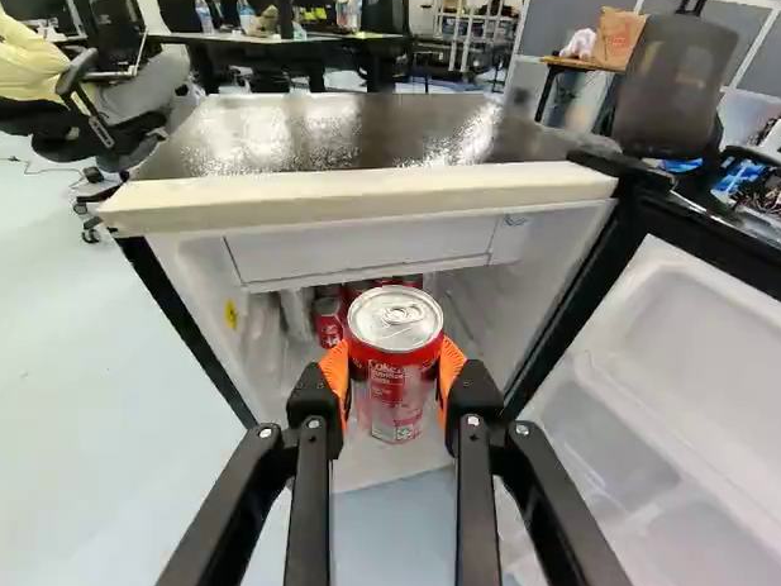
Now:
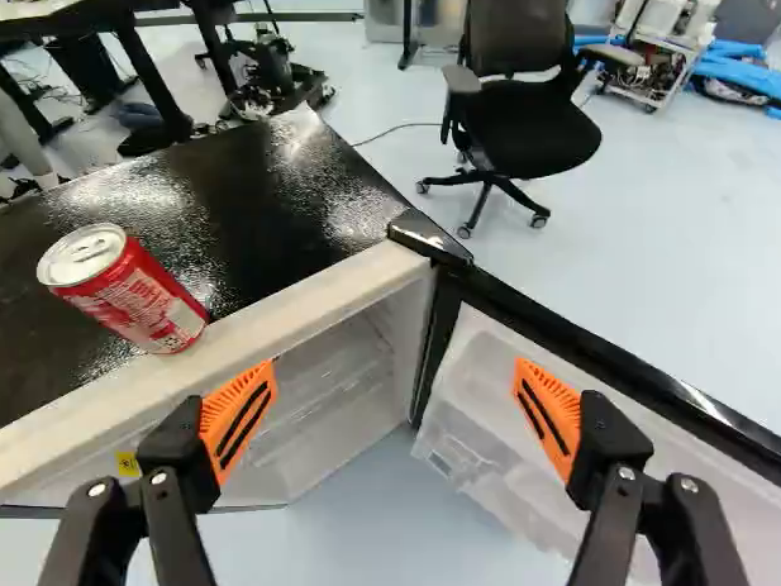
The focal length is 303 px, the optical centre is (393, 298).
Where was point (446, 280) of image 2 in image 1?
[629, 209]
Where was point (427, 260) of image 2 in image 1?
[614, 180]
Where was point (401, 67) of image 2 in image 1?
hidden
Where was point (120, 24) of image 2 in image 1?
[314, 70]
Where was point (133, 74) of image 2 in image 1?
hidden
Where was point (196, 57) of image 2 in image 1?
hidden
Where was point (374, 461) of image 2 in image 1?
[412, 495]
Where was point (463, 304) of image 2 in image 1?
[649, 237]
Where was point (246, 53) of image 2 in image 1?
hidden
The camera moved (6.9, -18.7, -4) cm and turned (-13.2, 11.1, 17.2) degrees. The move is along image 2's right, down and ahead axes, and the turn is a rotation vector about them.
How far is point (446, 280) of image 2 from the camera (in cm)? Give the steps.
Match in image 1: (629, 209)
Lens distortion: small
Corrected for the turn = (629, 209) rotated by (13.2, -11.1, -17.2) degrees = (523, 83)
Shift in y = 83 - 280 = -197 px
Pixels from centre = 83 - 298 = -215 px
Depth = (focal length * move down - pixels from centre * move ahead) / shift = (303 * (-18.7) - (-215) * (-4)) / (-197) = (-5666.1 - 860) / (-197) = -6526.1 / (-197) = 33.1 cm
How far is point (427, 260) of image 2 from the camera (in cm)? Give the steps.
Match in image 1: (614, 180)
Lens distortion: small
Corrected for the turn = (614, 180) rotated by (13.2, -11.1, -17.2) degrees = (504, 53)
Shift in y = 53 - 260 = -207 px
Pixels from centre = 53 - 298 = -245 px
Depth = (focal length * move down - pixels from centre * move ahead) / shift = (303 * (-18.7) - (-245) * (-4)) / (-207) = (-5666.1 - 980) / (-207) = -6646.1 / (-207) = 32.1 cm
